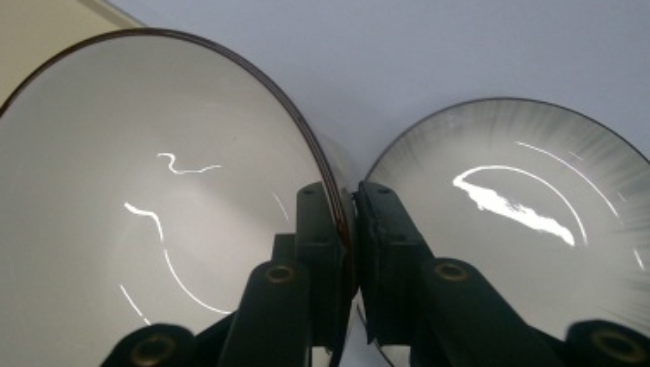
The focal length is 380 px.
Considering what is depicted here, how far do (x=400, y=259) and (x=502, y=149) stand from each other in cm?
19.2

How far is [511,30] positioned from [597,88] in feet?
0.22

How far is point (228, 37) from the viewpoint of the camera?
0.28 meters

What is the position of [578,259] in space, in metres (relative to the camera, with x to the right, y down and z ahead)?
(0.148, 0.044, 0.223)

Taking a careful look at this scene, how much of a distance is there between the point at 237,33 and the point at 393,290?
0.26 m

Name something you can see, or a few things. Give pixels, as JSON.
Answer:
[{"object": "bowl", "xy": [135, 214]}]

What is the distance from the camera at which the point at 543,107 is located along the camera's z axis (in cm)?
22.3

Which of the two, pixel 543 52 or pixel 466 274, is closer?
pixel 466 274

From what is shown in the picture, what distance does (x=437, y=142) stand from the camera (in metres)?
0.23

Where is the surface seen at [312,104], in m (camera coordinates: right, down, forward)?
(-0.009, -0.057, 0.269)

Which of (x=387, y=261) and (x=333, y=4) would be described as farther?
(x=333, y=4)

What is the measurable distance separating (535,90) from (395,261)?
23.5 centimetres

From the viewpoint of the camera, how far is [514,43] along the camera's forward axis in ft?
0.86

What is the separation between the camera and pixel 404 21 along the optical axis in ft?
0.90

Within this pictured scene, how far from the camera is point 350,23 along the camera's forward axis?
0.28 m

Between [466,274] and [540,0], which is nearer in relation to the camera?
[466,274]

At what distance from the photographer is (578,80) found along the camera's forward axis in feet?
0.83

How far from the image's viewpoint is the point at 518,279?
0.758 ft
